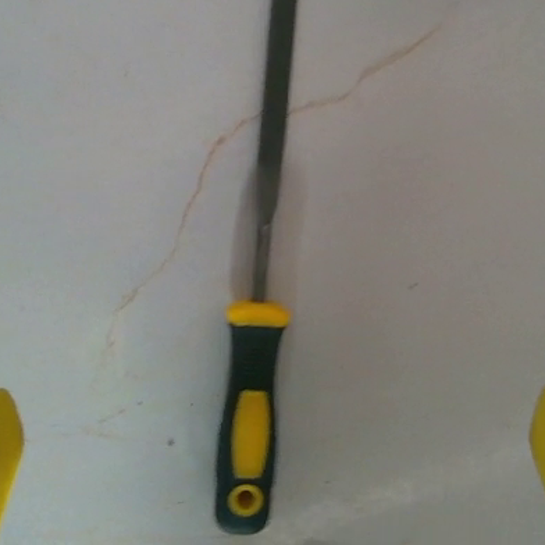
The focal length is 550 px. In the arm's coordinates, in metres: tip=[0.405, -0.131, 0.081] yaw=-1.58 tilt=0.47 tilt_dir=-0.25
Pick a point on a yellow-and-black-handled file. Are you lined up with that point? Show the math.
Yellow-and-black-handled file: at (259, 301)
Where the gripper would land: (252, 348)
Error right in the image ≈ 0.003 m
Error up in the image ≈ 0.011 m
Image right, in the arm's axes = (cos(yaw), sin(yaw)) = (cos(-1.58), sin(-1.58)) = (-0.009, -1.000)
Image up, in the arm's axes = (-sin(yaw), cos(yaw)) = (1.000, -0.009)
Move = error right · image right + error up · image up = 0.003 · (-0.009, -1.000) + 0.011 · (1.000, -0.009) = (0.011, -0.003) m
Goal = tip + move = (0.405, -0.131) + (0.011, -0.003) = (0.416, -0.134) m
Length of the move = √(0.011² + (-0.003)²) = 0.011 m
Lined up (within 0.02 m)? 0.011 < 0.02, so yes
